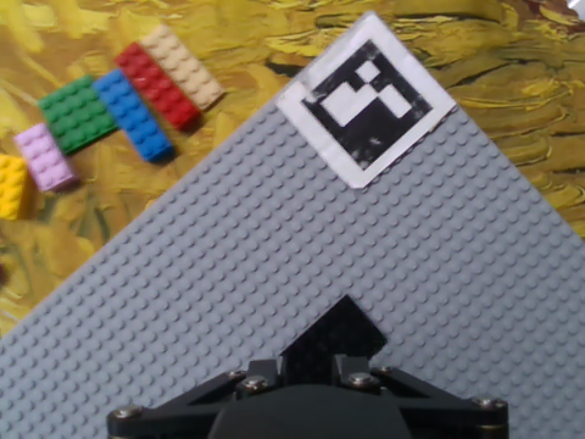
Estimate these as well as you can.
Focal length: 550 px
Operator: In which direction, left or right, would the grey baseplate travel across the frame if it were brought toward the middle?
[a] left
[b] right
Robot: a
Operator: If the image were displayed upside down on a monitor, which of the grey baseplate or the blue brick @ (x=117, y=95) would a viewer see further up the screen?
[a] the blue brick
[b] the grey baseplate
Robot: b
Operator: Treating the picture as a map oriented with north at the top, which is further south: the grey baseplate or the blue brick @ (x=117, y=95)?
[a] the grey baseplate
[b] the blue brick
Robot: a
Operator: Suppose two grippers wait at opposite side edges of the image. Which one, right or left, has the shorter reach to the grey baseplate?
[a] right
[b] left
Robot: a
